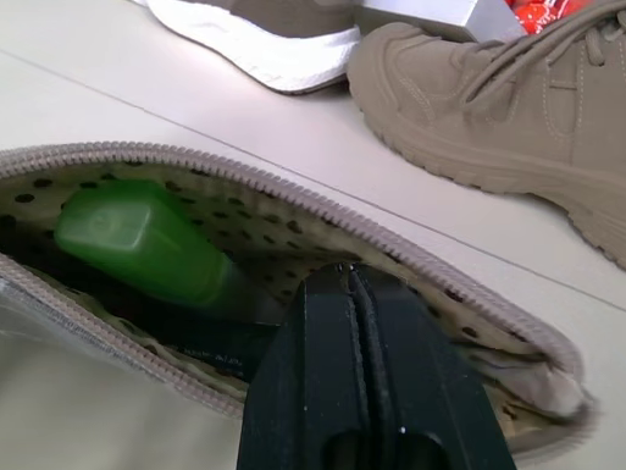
Operator: Please report the distance between the lens and the surface at (598, 252).
Robot: ~10.8 in.
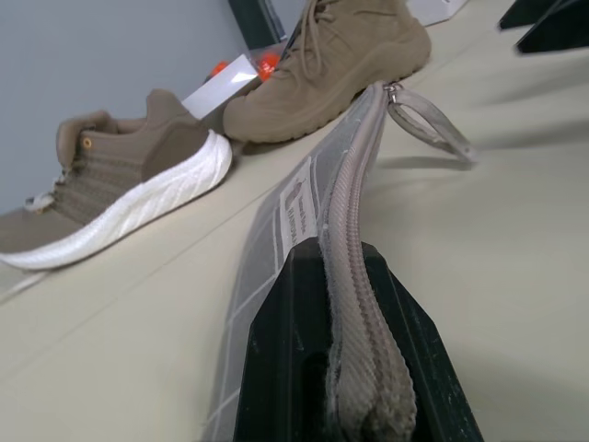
Operator: Please report the distance between the lens and the surface at (182, 126).
Robot: ~14.2 in.
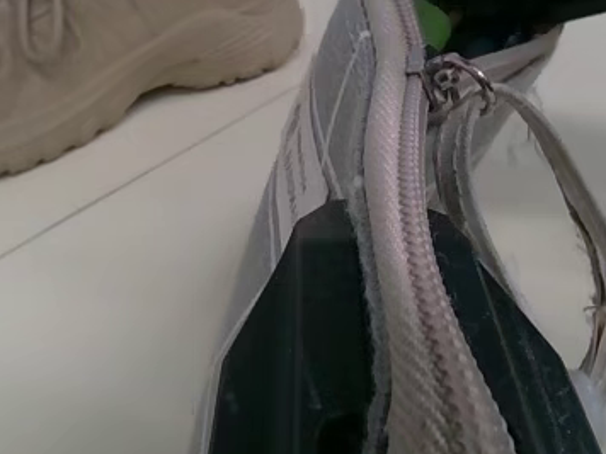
Operator: Please report the distance between the lens and the surface at (339, 124).
Robot: ~4.1 in.
